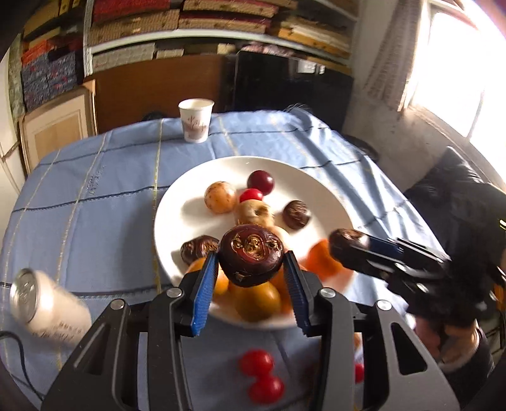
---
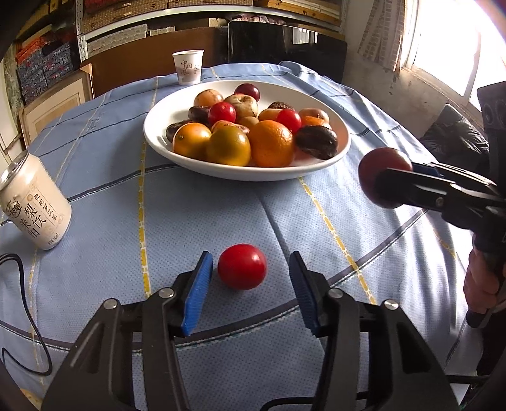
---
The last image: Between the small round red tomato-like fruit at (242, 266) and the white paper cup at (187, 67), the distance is 432 mm.
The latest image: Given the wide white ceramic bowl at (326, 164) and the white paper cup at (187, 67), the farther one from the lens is the white paper cup.
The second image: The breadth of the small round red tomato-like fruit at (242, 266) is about 31 mm.
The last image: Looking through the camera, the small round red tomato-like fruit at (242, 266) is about 110 mm away.
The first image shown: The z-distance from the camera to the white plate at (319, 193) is 294 mm.
